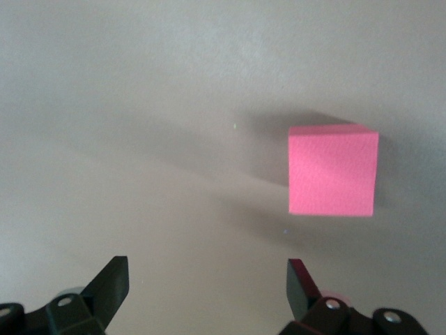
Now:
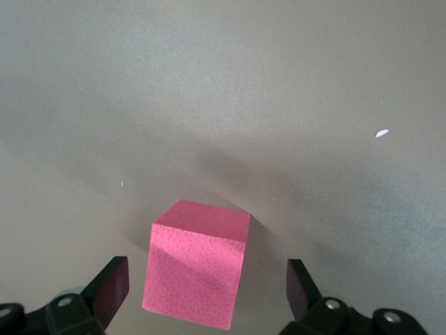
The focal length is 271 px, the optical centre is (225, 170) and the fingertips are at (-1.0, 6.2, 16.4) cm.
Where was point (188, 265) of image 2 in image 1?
[326, 166]
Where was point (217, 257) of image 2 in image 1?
[352, 152]
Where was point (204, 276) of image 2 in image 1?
[342, 173]
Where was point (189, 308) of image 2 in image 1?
[332, 203]
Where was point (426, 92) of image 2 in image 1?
out of view
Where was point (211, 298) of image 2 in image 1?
[351, 191]
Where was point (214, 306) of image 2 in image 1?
[355, 196]
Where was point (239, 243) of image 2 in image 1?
[372, 135]
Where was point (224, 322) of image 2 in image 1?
[366, 209]
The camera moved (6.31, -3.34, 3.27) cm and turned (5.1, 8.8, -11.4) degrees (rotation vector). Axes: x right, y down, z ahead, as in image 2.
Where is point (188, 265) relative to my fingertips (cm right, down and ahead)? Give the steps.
Same point in image 1: (326, 166)
Lens distortion: small
With the camera's turn undone = (326, 166) rotated by (-5.1, -8.8, 11.4) degrees = (278, 205)
Parallax in x = 278 - 188 = 90 px
Pixels from centre = 278 - 225 = 53 px
Depth = (focal length * move right - pixels from centre * move ahead) / parallax = (271 * 6.31 - 53 * 3.27) / 90 = (1710.01 - 173.31) / 90 = 1536.7 / 90 = 17.1 cm
Right of the camera = (x - centre x) * depth / focal length = (188 - 225) * 17.1 / 271 = -2.3 cm
Down from the camera = (y - centre y) * depth / focal length = (265 - 170) * 17.1 / 271 = 6.0 cm
Offset = (right, down, depth) - fingertips = (-2.3, 6.0, 17.1) - (-1.0, 6.2, 16.4) = (-1.3, -0.2, 0.7) cm
Is that point where the fingertips would close? maybe
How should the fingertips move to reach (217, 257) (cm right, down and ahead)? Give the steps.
Same point in image 1: (352, 152)
Lens distortion: small
With the camera's turn undone = (352, 152) rotated by (-5.1, -8.8, 11.4) degrees = (303, 196)
Parallax in x = 303 - 217 = 86 px
Pixels from centre = 303 - 225 = 78 px
Depth = (focal length * move right - pixels from centre * move ahead) / parallax = (271 * 6.31 - 78 * 3.27) / 86 = (1710.01 - 255.06) / 86 = 1454.95 / 86 = 16.9 cm
Right of the camera = (x - centre x) * depth / focal length = (217 - 225) * 16.9 / 271 = -0.5 cm
Down from the camera = (y - centre y) * depth / focal length = (257 - 170) * 16.9 / 271 = 5.4 cm
Offset = (right, down, depth) - fingertips = (-0.5, 5.4, 16.9) - (-1.0, 6.2, 16.4) = (0.5, -0.8, 0.5) cm
Is that point where the fingertips would close? maybe
